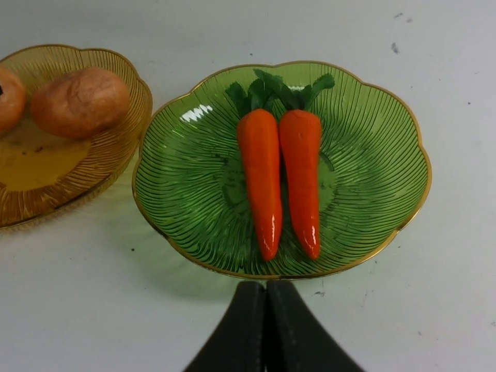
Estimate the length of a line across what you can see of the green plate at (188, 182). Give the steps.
Physical size ≈ 24.9 cm
Edge pixels: (133, 182), (428, 160)
Size in pixels = √((428 − 133)² + (182 − 160)²) = 296 px
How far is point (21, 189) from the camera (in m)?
0.450
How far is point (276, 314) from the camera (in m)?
0.096
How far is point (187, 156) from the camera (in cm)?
45.6
